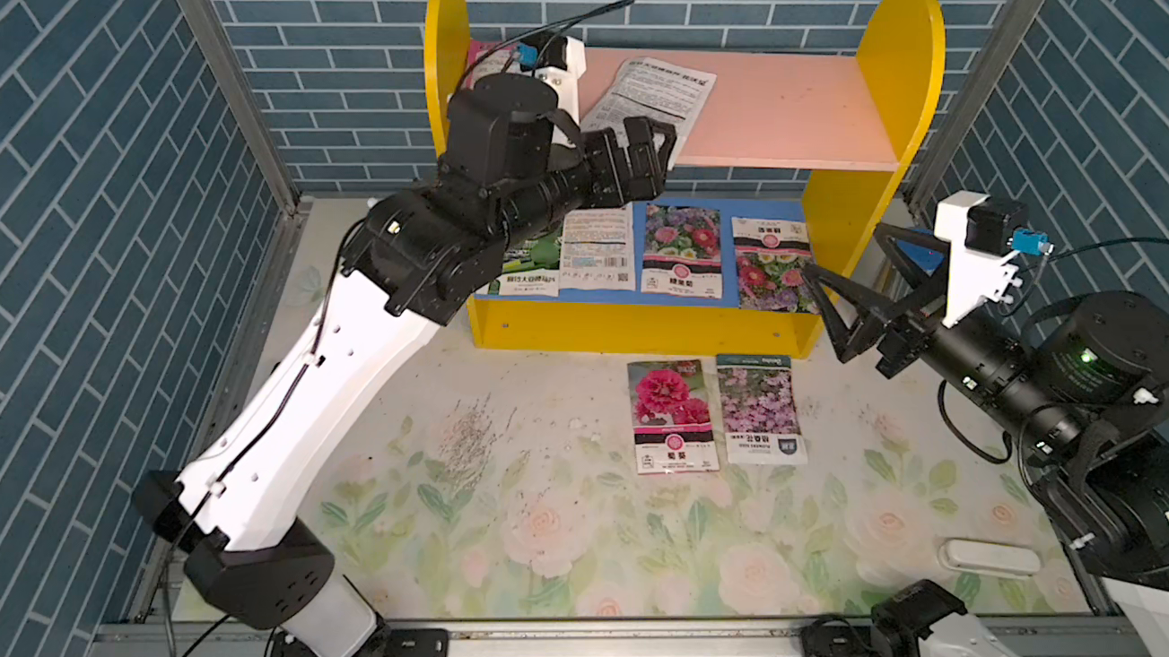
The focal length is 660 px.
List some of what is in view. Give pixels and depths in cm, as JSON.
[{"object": "magenta hollyhock seed packet", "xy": [668, 397], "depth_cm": 97.2}, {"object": "purple flower seed packet", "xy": [757, 393], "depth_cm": 96.4}, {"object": "red zinnia seed packet", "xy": [774, 261], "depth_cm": 95.3}, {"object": "mixed flower seed packet", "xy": [681, 246], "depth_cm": 96.8}]
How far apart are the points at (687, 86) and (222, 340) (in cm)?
82.0
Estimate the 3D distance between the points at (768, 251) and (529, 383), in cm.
40.5
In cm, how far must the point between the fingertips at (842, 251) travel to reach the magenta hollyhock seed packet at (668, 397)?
47.2
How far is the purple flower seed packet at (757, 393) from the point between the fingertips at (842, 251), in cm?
45.3
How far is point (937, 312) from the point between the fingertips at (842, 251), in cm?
10.4
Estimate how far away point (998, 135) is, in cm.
104.8
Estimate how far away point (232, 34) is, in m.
1.012
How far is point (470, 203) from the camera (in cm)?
44.7
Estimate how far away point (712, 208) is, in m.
1.019
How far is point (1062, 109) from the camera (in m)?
0.905
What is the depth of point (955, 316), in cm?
47.0
